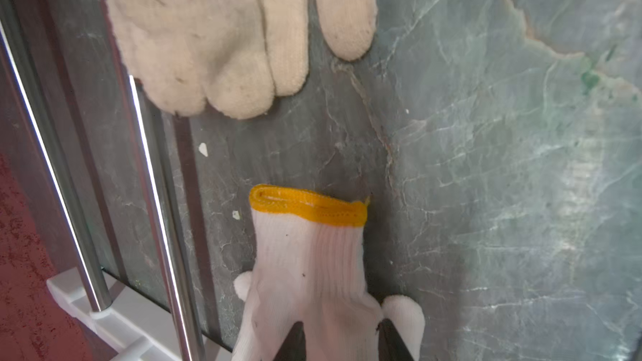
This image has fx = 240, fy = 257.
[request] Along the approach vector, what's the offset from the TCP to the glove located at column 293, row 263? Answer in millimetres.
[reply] 43 mm
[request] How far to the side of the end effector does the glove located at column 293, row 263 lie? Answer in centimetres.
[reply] 2.7 cm to the left
